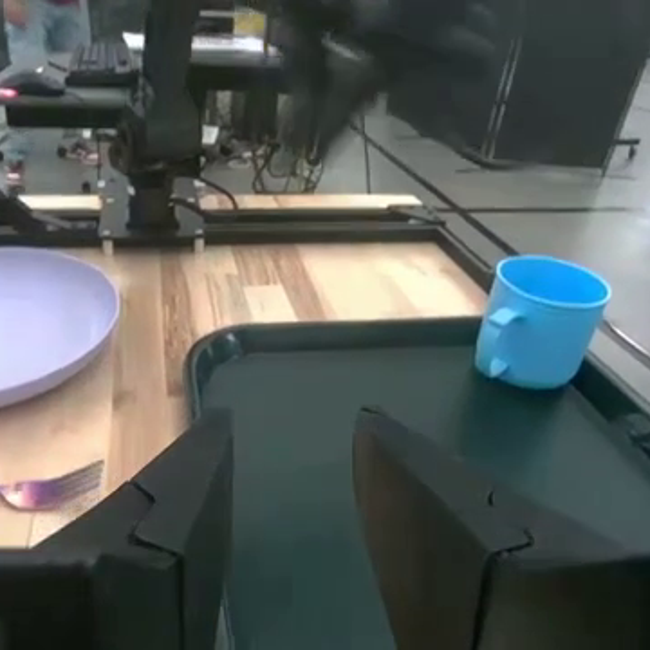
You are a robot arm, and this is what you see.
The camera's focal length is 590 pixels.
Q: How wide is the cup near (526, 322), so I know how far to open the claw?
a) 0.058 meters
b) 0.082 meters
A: b
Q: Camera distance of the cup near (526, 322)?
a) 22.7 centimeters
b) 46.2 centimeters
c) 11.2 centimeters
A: b
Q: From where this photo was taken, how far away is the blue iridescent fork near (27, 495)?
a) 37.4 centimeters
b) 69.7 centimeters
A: a
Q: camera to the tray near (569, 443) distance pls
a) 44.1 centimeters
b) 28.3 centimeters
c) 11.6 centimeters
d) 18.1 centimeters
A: a
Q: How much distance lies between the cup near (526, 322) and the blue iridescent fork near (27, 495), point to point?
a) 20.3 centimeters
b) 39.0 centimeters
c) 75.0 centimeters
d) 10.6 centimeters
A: b
